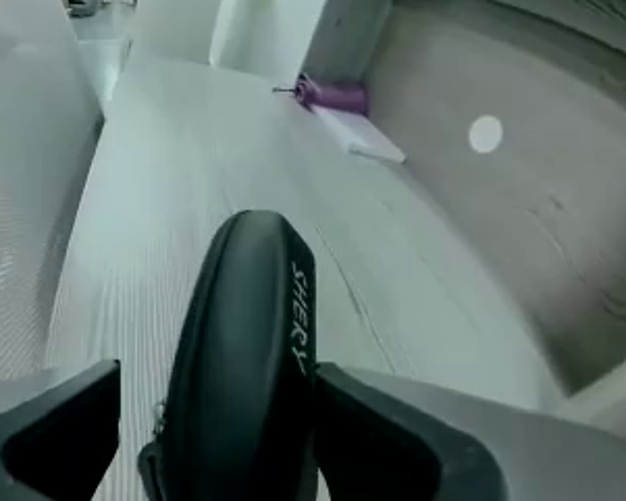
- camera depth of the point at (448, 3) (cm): 41.9
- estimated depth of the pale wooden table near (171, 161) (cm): 27.1
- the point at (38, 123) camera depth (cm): 20.0
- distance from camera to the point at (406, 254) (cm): 32.8
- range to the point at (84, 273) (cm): 15.6
